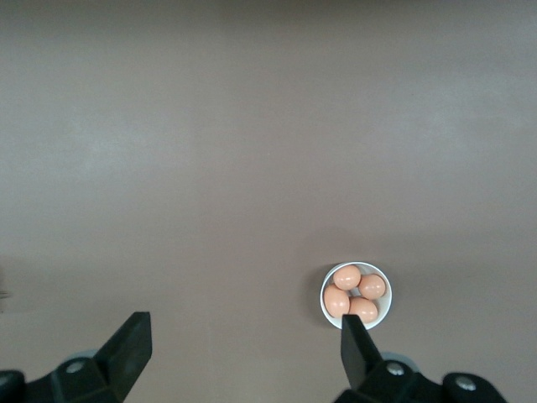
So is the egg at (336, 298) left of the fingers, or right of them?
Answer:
The lateral correction needed for the egg at (336, 298) is to the right.
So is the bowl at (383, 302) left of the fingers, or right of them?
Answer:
The lateral correction needed for the bowl at (383, 302) is to the right.
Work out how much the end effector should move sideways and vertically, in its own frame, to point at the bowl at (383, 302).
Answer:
Aligning the claw with the bowl at (383, 302) in the end effector's frame takes 0.202 meters to the right and 0.149 meters down.
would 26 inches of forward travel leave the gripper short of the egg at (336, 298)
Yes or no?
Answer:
No.
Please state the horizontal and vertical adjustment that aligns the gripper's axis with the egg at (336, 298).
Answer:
To center the egg at (336, 298) on the tool axis, the gripper moves 0.123 meters to the right and 0.138 meters down.
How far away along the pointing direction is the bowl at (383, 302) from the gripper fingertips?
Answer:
The gripper's remaining advance to be level with the bowl at (383, 302) is 0.359 meters.
